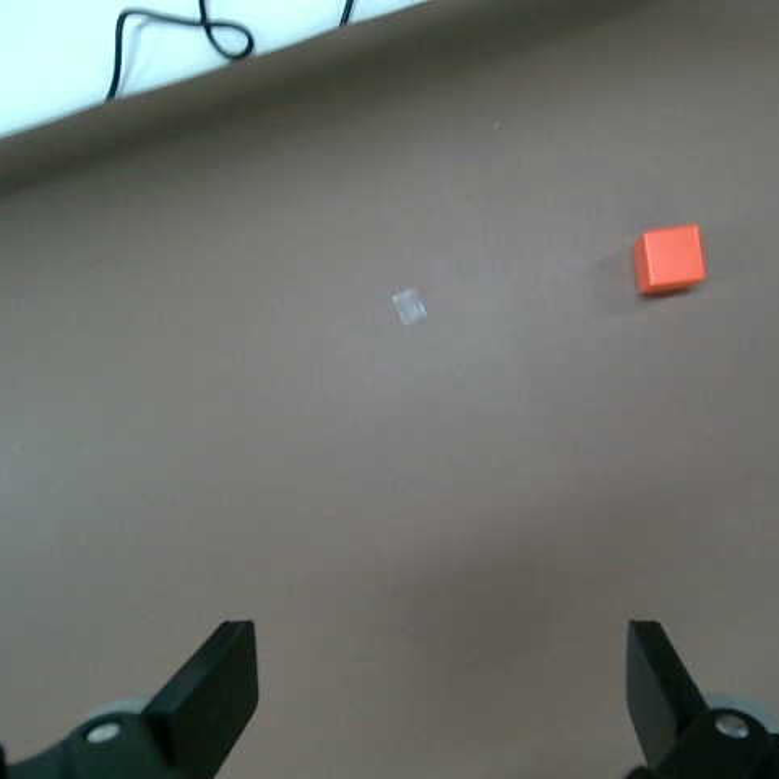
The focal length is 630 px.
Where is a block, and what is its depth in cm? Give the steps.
Location: (667, 252)
Edge pixels: (635, 264), (702, 254)
Size in pixels = √((702 - 635)² + (264 - 254)²) = 68 px
Physical size ≈ 5.9 cm
Distance from the camera = focal length · physical size / size in pixels = 630 · 5.9 / 68 = 54.7 cm
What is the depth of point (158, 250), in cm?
61.5
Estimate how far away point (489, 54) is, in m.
0.599
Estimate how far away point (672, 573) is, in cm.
60.4
